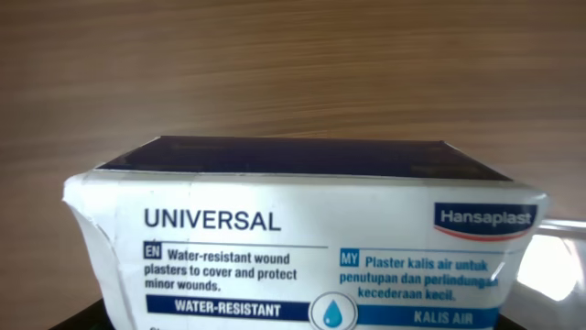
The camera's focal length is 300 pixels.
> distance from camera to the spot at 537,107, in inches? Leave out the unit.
11.0
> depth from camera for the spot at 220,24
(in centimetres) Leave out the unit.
29.4
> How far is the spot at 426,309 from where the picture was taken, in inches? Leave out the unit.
2.1
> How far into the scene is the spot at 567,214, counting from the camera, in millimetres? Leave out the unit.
262
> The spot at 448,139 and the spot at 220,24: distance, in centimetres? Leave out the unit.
24.6
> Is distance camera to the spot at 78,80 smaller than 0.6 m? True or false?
True
